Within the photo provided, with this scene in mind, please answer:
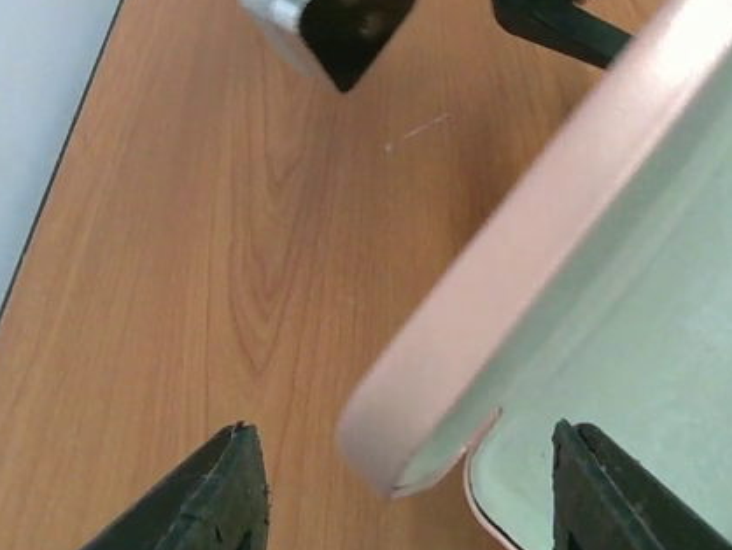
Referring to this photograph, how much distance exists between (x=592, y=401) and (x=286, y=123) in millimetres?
239

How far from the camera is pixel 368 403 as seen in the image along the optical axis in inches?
4.57

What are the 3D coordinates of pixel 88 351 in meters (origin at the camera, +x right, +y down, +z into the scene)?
(-0.140, 0.038, 0.358)

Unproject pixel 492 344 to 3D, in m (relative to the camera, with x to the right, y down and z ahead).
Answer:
(0.021, 0.011, 0.111)

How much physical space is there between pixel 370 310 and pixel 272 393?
0.05 metres

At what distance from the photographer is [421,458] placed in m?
0.12

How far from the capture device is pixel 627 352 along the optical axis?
186mm

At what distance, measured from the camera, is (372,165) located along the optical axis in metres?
0.32

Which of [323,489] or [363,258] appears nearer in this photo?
[323,489]

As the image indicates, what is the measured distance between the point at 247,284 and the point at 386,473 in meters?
0.22

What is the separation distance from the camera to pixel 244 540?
3.68 inches

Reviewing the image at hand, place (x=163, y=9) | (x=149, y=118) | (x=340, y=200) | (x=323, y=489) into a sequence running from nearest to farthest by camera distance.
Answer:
(x=323, y=489), (x=340, y=200), (x=149, y=118), (x=163, y=9)

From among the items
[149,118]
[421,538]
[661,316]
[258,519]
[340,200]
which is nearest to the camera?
[258,519]

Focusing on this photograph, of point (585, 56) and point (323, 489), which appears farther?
point (323, 489)

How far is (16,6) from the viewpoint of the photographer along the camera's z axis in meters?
0.52

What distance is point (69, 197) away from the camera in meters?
0.45

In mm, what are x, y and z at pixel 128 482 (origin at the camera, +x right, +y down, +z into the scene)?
(-100, 87, 301)

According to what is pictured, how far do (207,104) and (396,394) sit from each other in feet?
1.12

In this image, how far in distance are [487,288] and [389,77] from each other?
251 millimetres

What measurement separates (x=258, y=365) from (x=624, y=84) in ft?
0.70

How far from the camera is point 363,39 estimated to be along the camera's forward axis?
0.19 m

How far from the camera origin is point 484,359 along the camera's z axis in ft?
0.36

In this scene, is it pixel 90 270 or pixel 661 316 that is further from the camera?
pixel 90 270
